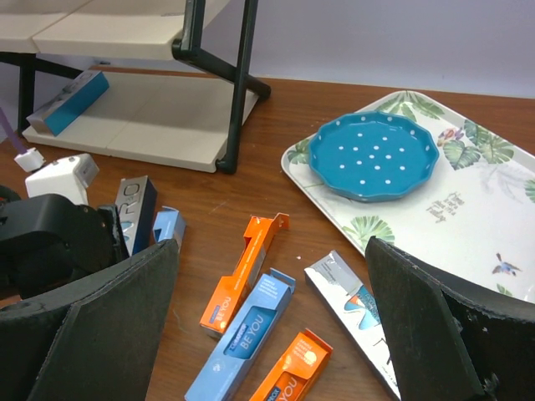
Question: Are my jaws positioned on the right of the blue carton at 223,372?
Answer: yes

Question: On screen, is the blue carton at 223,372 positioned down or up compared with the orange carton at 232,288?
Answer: down

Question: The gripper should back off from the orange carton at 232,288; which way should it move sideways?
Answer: right

